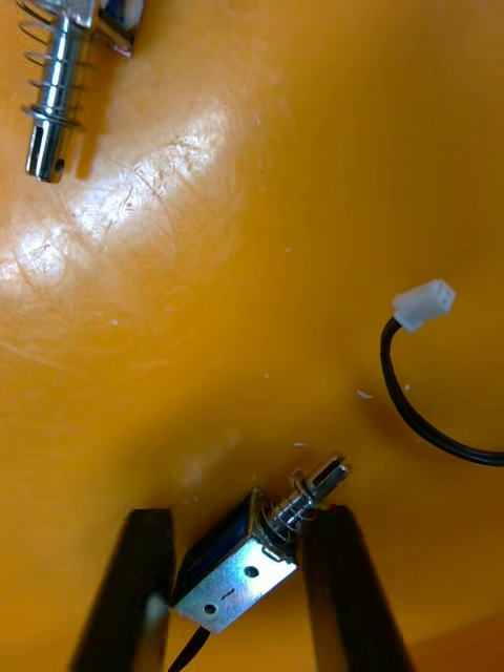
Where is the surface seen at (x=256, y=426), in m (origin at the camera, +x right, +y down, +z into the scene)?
(0.003, 0.022, 0.092)

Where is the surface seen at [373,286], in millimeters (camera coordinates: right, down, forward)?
(25, -8, 80)

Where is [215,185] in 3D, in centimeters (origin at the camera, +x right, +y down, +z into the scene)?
(-0.5, -2.6, 7.5)

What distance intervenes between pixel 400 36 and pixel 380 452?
3.16 inches

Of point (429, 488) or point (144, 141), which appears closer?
point (144, 141)

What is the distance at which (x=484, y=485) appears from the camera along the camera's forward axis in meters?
0.095

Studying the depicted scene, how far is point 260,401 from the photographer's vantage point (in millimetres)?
90

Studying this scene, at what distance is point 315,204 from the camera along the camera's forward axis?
0.248ft

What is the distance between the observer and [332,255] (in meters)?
0.078

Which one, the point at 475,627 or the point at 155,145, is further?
the point at 475,627

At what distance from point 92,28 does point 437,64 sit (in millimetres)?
55

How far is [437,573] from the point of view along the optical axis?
10.4cm

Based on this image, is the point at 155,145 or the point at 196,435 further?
the point at 196,435

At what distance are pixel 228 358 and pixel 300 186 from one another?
0.121 ft

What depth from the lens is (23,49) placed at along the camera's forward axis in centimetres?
6.9

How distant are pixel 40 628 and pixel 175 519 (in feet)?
0.196

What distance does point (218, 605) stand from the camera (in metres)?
0.092

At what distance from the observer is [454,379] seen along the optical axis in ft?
0.282

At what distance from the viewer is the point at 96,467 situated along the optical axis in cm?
9.8

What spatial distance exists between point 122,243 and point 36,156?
0.066ft
